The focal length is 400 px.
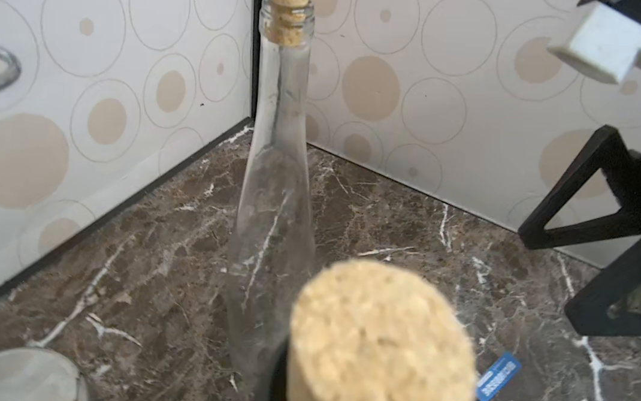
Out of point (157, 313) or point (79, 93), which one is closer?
point (157, 313)

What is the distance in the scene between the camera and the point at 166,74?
1.901ft

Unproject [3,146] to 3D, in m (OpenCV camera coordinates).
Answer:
(-0.335, -0.052, 0.416)

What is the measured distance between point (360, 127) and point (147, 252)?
424 millimetres

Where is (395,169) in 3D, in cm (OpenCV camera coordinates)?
(13.7, -5.1, 75.0)

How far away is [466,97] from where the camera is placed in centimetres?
63.0

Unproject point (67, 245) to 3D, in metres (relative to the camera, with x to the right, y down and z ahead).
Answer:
(-0.315, 0.053, 0.488)

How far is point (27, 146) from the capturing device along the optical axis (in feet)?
1.438

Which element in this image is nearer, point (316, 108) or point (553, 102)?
point (553, 102)

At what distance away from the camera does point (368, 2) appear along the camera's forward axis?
2.075 ft

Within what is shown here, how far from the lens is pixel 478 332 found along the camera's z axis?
0.471 meters

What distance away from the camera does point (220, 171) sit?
629 mm

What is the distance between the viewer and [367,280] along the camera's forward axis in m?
0.062

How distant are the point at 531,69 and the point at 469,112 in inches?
3.85

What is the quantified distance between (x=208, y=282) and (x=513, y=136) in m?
0.487

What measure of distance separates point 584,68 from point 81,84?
0.494 metres

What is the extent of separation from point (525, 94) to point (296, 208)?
0.461m

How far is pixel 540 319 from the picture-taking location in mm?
497

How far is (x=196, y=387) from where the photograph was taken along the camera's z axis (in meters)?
0.378

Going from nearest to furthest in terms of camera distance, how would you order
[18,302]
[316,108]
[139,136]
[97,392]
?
1. [97,392]
2. [18,302]
3. [139,136]
4. [316,108]

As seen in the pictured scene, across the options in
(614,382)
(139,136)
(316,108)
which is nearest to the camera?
(614,382)

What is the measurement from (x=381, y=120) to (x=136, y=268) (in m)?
0.457

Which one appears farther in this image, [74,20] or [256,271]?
[74,20]
